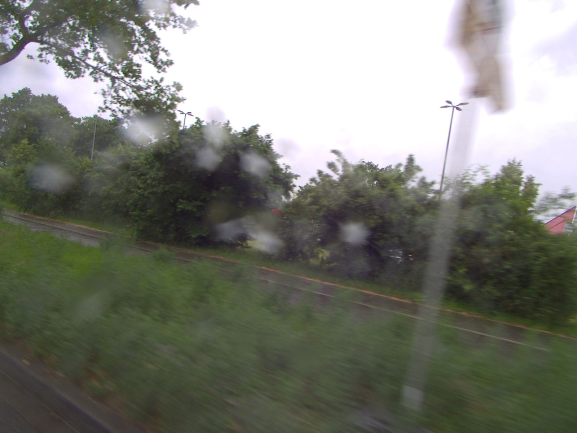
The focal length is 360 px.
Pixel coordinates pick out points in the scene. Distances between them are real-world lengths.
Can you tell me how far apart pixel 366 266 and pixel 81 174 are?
17144 mm

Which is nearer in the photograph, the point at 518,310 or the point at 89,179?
the point at 518,310

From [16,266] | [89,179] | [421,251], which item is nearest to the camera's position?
[16,266]

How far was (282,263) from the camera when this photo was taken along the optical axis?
12.4 metres

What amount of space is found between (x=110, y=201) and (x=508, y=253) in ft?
56.0

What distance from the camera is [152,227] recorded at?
573 inches

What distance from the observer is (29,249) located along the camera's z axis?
7.49m

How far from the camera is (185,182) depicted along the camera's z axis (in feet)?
45.8

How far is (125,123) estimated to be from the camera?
1251 centimetres

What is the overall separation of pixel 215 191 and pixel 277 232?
3.34 m

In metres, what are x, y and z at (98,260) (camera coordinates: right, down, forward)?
(-3.81, 0.85, 7.39)

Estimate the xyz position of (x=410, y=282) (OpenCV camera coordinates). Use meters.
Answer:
(3.55, 1.84, 10.10)

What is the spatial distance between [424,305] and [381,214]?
2.73m

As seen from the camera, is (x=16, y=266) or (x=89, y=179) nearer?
(x=16, y=266)

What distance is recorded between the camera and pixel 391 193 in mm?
9930

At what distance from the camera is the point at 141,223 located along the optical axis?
14461 mm

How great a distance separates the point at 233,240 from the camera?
16.6m

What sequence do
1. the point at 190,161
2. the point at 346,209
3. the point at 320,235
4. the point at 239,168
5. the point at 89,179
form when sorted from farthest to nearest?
the point at 89,179, the point at 239,168, the point at 190,161, the point at 320,235, the point at 346,209

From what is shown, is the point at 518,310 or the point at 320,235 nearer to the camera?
the point at 518,310

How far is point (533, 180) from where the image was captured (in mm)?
15236

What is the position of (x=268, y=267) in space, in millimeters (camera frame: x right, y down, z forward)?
(-639, 1598, 11485)

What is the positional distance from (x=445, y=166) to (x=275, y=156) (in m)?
19.0

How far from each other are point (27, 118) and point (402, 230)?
89463 mm
